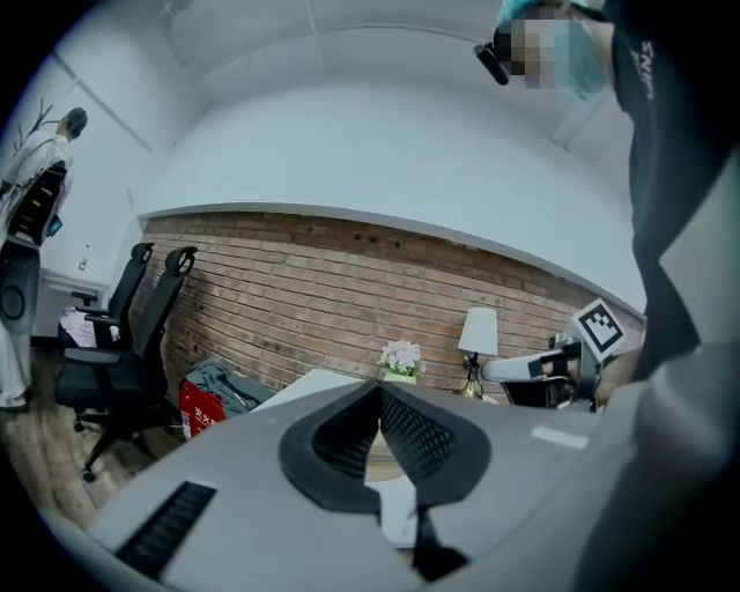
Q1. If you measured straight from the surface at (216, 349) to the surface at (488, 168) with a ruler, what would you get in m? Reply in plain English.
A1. It comes to 1.77 metres.

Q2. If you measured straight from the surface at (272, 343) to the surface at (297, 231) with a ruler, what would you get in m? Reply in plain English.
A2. It comes to 0.57 metres.

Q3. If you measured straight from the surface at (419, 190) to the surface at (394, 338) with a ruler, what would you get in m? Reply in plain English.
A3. It comes to 0.67 metres.

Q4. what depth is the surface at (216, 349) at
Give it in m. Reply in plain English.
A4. Maybe 0.74 metres.

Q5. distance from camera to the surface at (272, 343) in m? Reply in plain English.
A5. Approximately 0.74 metres.

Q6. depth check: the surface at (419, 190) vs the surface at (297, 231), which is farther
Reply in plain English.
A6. The more distant is the surface at (297, 231).

